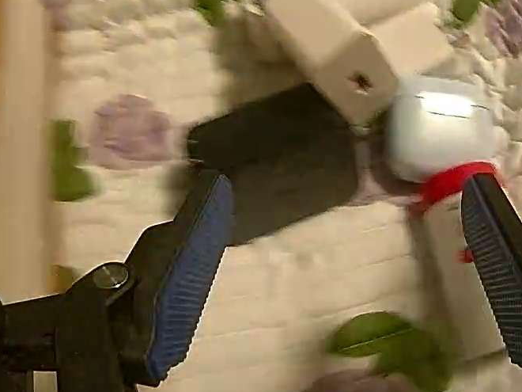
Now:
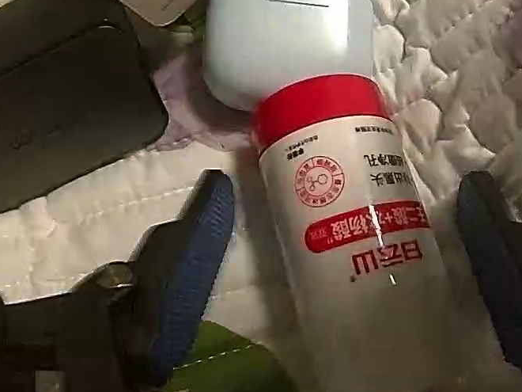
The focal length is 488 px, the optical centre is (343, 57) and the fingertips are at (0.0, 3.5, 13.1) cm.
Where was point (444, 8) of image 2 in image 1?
out of view
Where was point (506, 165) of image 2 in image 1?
out of view
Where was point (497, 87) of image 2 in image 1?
out of view
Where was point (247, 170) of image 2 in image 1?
[414, 219]
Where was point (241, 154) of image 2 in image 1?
[410, 209]
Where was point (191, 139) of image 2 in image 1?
[374, 199]
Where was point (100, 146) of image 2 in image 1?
[312, 204]
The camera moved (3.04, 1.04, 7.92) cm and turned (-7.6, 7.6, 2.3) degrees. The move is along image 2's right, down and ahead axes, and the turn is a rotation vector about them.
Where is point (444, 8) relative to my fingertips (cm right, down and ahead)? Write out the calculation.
Match in image 1: out of view, so can't triangulate
Depth ≈ 14.5 cm
Right of the camera = (x − centre x) × depth ÷ focal length = (444 − 343) × 14.5 ÷ 488 = 3.0 cm
Down from the camera = (y − centre y) × depth ÷ focal length = (8 − 57) × 14.5 ÷ 488 = -1.5 cm
From the fingertips = (right, down, depth) − fingertips = (3.0, -1.5, 14.5) − (0.0, 3.5, 13.1) = (3.0, -5.0, 1.4) cm
Between the fingers? no
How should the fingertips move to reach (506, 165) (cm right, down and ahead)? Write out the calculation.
Match in image 1: out of view, so can't triangulate
Depth ≈ 11.4 cm
Right of the camera ≈ 4.0 cm
Down from the camera ≈ 2.7 cm
From the fingertips = (right, down, depth) − fingertips = (4.0, 2.7, 11.4) − (0.0, 3.5, 13.1) = (4.0, -0.8, -1.7) cm
Between the fingers? maybe
